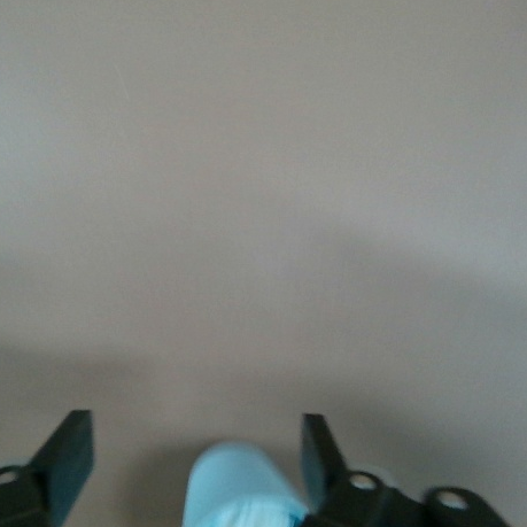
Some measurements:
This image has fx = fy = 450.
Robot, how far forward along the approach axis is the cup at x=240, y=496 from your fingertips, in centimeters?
About 5.5 cm.

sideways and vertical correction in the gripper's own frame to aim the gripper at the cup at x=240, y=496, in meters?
It's 0.018 m to the right and 0.053 m down in the gripper's frame.

